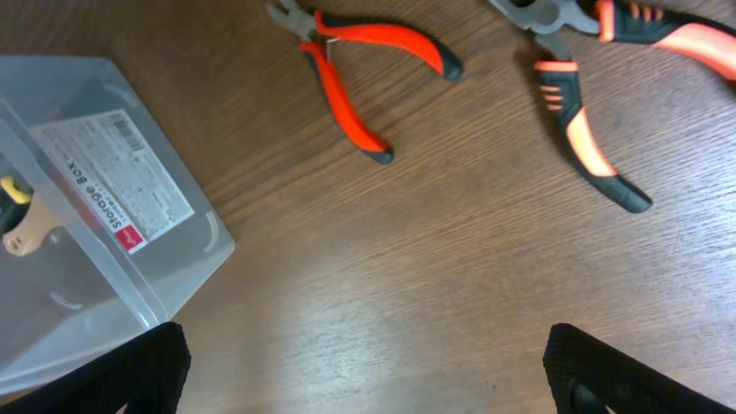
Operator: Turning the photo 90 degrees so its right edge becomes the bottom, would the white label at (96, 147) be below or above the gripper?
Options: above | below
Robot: above
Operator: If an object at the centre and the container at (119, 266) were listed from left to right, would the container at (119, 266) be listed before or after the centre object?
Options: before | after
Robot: before
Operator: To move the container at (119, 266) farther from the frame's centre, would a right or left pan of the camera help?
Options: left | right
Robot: right
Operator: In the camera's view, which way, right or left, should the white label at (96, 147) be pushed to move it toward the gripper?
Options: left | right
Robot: right
